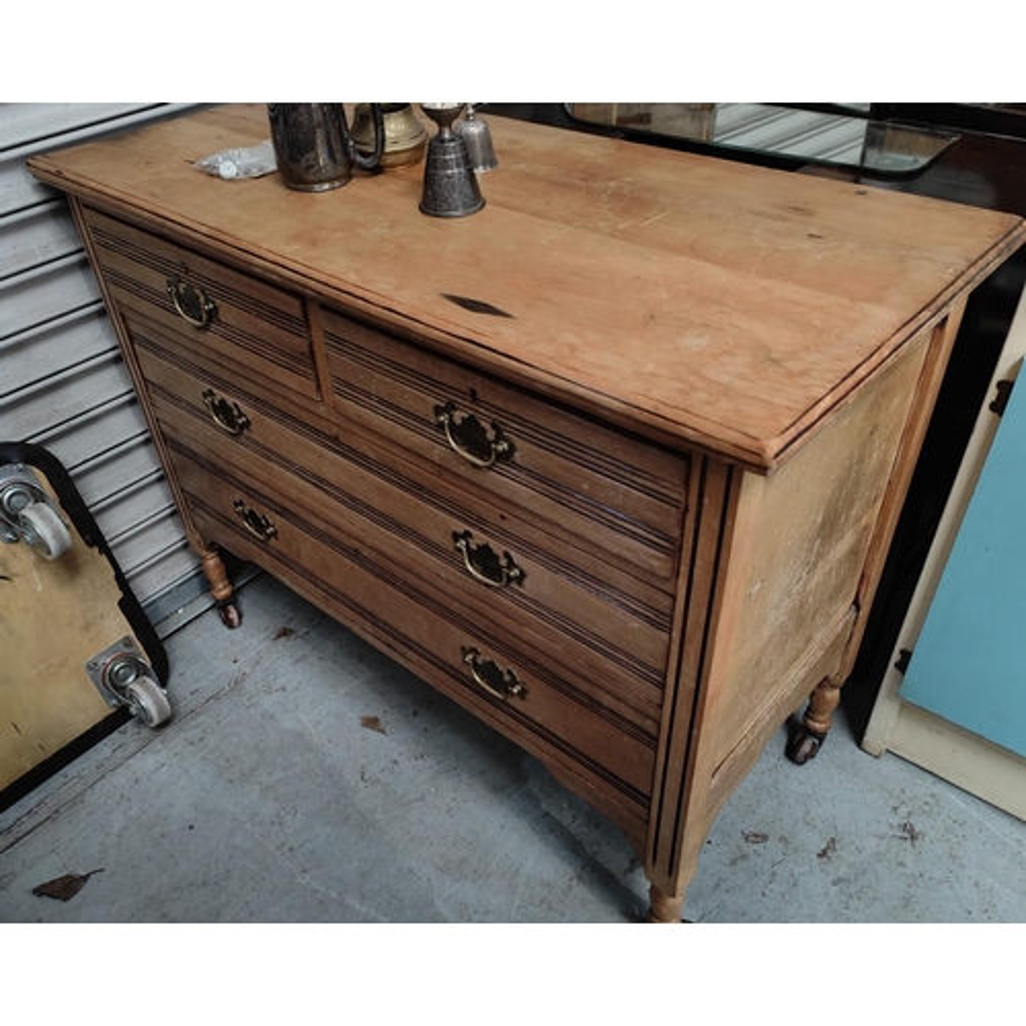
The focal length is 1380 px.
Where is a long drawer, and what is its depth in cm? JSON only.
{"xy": [427, 530], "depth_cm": 173.1}
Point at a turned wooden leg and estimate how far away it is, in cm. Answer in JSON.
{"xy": [815, 721], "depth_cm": 205.6}
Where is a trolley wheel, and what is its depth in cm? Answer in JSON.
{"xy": [44, 530], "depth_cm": 195.3}
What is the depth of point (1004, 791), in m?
1.997
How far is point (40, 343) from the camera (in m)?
2.049
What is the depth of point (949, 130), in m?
1.884
